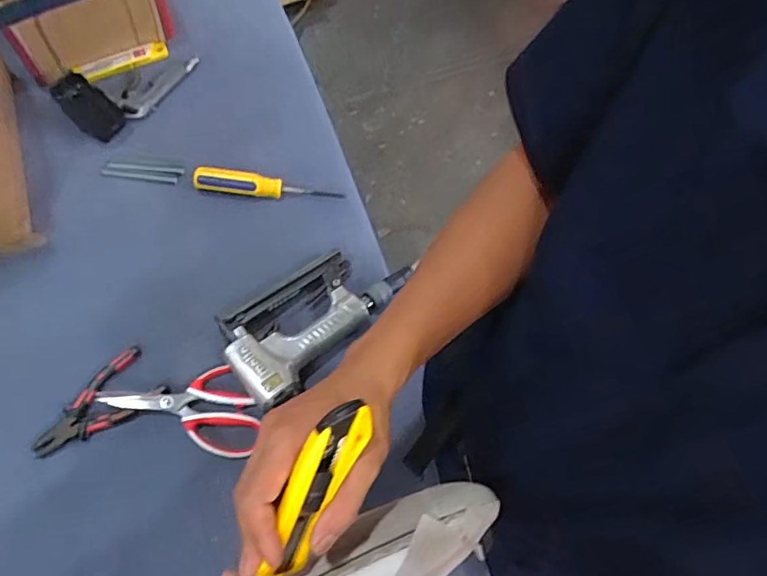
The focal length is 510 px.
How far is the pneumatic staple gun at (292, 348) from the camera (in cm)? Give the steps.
Edges: (237, 378), (415, 265)
True size ≈ 24.9 cm
Apparent size = √((415 - 237)² + (378 - 265)²) = 211 px
Depth = focal length · true size / apparent size = 510 · 24.9 / 211 = 60.2 cm
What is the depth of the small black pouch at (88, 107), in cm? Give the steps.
Edges: (59, 79), (118, 134)
True size ≈ 11.1 cm
Apparent size = √((118 - 59)² + (134 - 79)²) = 81 px
Depth = focal length · true size / apparent size = 510 · 11.1 / 81 = 69.9 cm
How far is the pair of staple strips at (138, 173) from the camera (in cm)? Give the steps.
Edges: (102, 168), (184, 176)
True size ≈ 11.1 cm
Apparent size = √((184 - 102)² + (176 - 168)²) = 82 px
Depth = focal length · true size / apparent size = 510 · 11.1 / 82 = 69.0 cm
